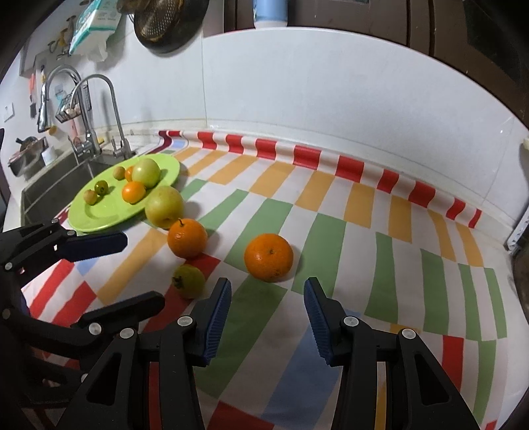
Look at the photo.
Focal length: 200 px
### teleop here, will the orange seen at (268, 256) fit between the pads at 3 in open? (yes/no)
Yes.

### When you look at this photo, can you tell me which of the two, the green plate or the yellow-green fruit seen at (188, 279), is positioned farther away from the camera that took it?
The green plate is farther.

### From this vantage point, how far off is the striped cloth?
Looks like 7.5 in.

